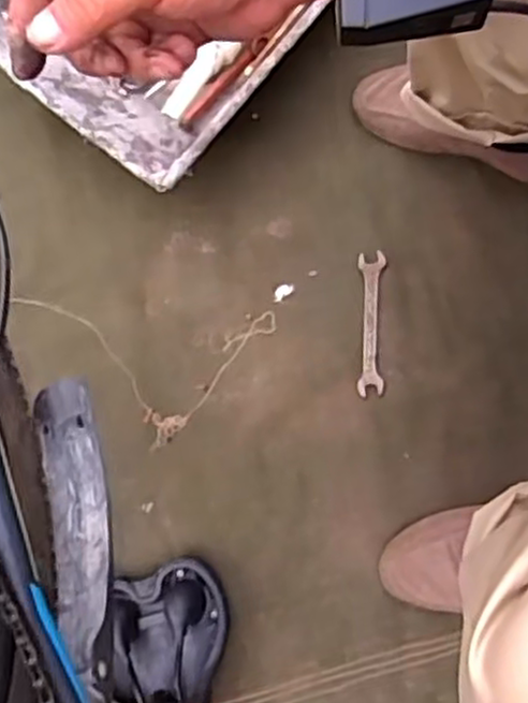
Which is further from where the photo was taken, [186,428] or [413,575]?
[186,428]

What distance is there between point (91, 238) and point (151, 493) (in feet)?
0.944

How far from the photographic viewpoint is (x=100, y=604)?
64.4 cm

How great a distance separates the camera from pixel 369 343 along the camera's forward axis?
2.659ft

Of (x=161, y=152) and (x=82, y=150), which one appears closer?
(x=161, y=152)

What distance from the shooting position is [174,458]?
830 mm

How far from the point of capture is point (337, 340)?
2.677 feet

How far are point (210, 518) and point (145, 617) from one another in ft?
0.373

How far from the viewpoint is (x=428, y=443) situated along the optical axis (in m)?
0.782

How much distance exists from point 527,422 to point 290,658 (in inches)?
13.67

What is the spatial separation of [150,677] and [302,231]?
48.5 centimetres

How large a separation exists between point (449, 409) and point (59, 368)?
418 millimetres

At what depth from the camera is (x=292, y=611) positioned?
2.637 feet

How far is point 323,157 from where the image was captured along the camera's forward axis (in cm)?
83.9

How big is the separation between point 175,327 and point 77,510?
0.760 ft

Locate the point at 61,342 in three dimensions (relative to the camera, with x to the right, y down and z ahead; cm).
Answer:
(-21.5, -1.0, 86.0)

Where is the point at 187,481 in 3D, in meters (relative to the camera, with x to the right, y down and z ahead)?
(-0.078, 0.137, 0.827)

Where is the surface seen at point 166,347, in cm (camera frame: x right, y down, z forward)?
(-10.3, -0.5, 84.9)

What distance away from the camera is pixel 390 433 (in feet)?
2.601

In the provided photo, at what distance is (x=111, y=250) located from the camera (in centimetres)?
87.1
